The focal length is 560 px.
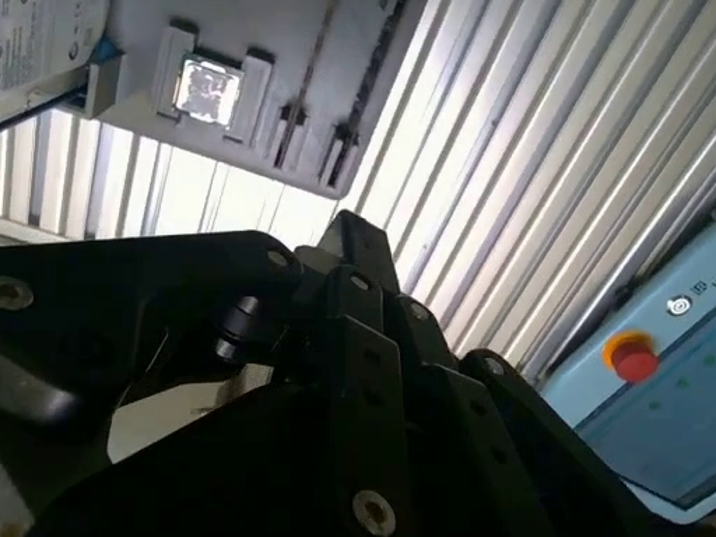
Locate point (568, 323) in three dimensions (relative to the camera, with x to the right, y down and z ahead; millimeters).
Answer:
(167, 44, 446)

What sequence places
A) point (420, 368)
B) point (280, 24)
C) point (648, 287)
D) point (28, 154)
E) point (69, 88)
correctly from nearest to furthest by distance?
point (420, 368)
point (69, 88)
point (280, 24)
point (28, 154)
point (648, 287)

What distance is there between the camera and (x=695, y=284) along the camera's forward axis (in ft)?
1.282

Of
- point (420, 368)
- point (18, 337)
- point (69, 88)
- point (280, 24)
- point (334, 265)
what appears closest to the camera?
point (18, 337)

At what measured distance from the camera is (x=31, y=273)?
0.076 metres

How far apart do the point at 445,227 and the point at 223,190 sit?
0.159 meters

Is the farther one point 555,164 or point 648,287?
point 648,287

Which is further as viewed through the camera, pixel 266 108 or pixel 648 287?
pixel 648 287

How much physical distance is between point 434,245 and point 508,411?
0.303 m

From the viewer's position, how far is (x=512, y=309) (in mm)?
437

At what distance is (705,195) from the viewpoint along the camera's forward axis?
1.284 feet

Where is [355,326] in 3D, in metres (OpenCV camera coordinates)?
(0.000, 0.010, 0.098)

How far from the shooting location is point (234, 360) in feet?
0.346

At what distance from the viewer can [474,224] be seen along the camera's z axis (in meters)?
0.398

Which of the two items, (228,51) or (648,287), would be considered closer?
(228,51)

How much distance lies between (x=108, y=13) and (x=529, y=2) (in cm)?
24.6

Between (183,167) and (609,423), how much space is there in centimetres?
39.0

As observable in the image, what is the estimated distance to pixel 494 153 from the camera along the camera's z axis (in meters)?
0.372

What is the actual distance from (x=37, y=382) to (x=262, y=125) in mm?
301

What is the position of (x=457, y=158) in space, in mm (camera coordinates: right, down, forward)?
(67, -74, 373)

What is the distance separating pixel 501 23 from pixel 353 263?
25.8cm

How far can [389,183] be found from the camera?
38.0 cm

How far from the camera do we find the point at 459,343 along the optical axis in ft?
1.487
